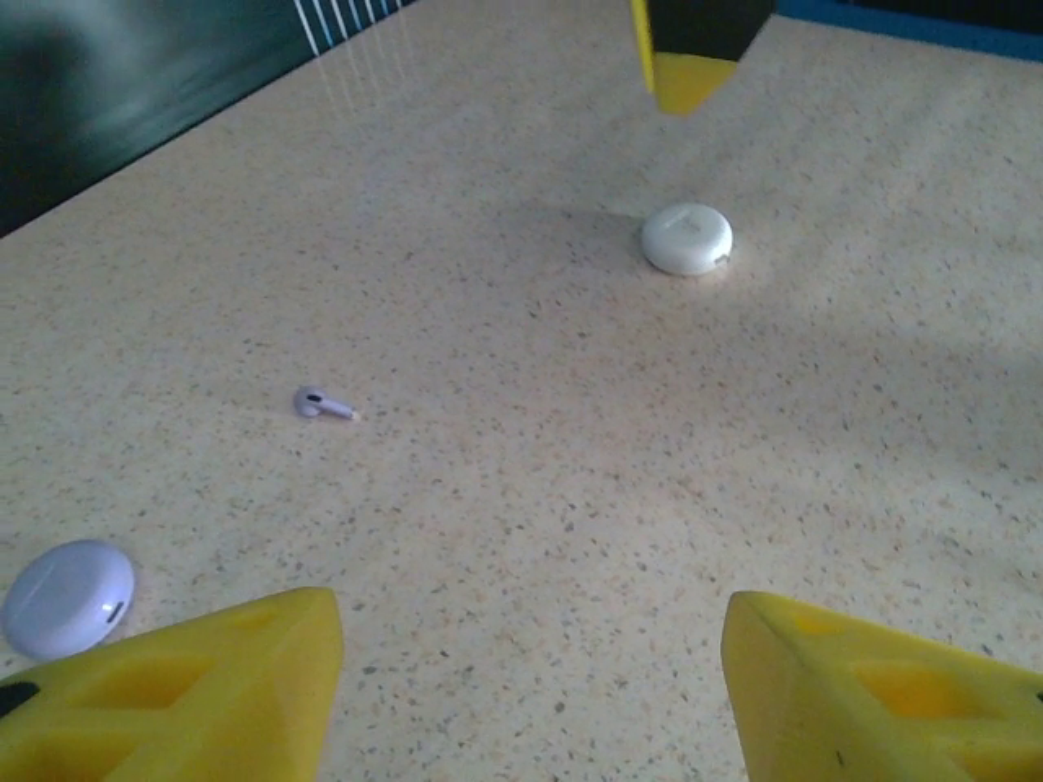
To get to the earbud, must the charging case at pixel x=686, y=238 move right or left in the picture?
left
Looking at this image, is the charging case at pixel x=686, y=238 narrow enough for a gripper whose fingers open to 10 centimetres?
yes
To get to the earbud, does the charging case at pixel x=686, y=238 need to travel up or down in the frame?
down
